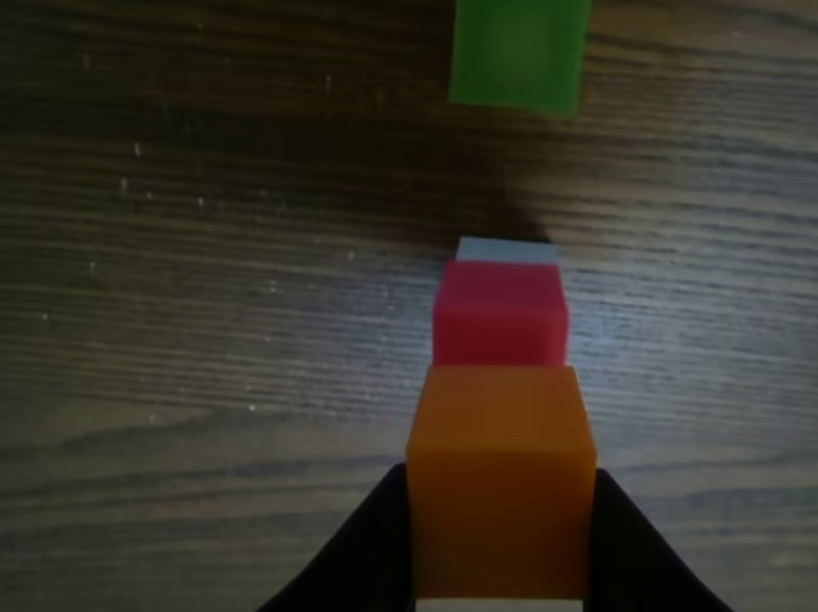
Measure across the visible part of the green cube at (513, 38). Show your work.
Real span ~ 2.5 cm
Edge pixels: (454, 32), (583, 47)
Span in the image = sqrt((583 - 454)**2 + (47 - 32)**2) = 130 px
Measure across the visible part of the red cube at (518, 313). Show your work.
Real span ~ 2.5 cm
Edge pixels: (434, 313), (567, 313)
Span in the image = 567 - 434 = 133 px
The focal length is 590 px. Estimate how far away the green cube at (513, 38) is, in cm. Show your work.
Depth = focal length * real span / span in the image = 590 * 2.5 / 130 = 11.3 cm
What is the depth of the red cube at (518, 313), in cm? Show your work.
Depth = focal length * real span / span in the image = 590 * 2.5 / 133 = 11.1 cm
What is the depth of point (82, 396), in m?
0.18
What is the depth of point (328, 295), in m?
0.17
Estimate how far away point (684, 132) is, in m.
0.15
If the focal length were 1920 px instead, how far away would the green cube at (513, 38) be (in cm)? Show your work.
Depth = focal length * real span / span in the image = 1920 * 2.5 / 130 = 36.9 cm
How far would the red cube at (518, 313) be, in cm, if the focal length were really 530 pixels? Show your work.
Depth = focal length * real span / span in the image = 530 * 2.5 / 133 = 10.0 cm
